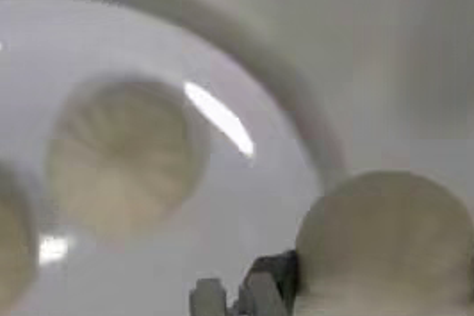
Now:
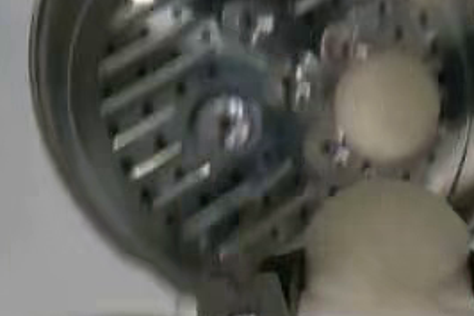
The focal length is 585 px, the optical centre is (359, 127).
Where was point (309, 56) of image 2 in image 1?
out of view
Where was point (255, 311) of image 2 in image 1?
on the gripper
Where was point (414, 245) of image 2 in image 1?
moved
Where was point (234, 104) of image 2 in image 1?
out of view
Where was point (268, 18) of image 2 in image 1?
out of view
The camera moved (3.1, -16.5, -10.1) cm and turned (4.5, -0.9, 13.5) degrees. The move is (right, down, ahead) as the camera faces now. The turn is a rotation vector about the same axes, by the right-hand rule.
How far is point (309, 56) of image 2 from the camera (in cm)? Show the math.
In image 1: out of view, so can't triangulate
Estimated depth ~ 41.6 cm
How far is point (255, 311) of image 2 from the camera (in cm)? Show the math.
In image 1: it moves with the camera, so can't triangulate
Estimated depth ~ 16.2 cm
